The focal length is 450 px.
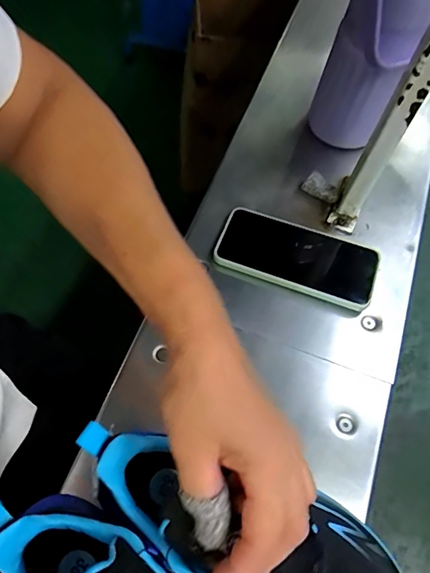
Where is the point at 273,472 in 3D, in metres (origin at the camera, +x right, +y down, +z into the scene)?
(0.027, 0.089, 0.211)

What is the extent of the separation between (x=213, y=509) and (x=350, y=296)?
0.286 meters

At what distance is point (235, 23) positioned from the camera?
106.8cm

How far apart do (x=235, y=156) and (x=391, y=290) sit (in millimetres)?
247

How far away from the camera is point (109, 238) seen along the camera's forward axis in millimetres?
264

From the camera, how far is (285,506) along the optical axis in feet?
0.697

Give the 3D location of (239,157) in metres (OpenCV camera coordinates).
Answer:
(0.028, -0.160, 0.585)

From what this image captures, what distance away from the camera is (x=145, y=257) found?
24.5 cm

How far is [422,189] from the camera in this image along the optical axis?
561 millimetres

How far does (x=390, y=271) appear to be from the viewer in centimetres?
50.1

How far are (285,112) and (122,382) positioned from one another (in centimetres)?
40.0

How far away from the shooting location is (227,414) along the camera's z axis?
0.711 ft

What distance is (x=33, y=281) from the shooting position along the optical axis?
468mm

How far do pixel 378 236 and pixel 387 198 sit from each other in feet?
0.199

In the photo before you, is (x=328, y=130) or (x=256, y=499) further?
(x=328, y=130)

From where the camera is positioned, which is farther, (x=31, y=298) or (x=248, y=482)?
(x=31, y=298)

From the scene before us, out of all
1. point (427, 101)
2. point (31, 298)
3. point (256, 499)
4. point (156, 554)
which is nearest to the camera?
point (256, 499)

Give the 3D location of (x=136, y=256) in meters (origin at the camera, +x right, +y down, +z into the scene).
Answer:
(-0.044, -0.016, 0.248)

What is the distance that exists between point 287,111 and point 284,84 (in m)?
0.038

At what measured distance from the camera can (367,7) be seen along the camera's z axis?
456mm

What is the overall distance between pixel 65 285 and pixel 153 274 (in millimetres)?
265

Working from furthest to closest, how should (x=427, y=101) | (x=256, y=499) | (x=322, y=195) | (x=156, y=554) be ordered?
(x=427, y=101) > (x=322, y=195) > (x=156, y=554) > (x=256, y=499)

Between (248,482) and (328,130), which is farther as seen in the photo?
(328,130)
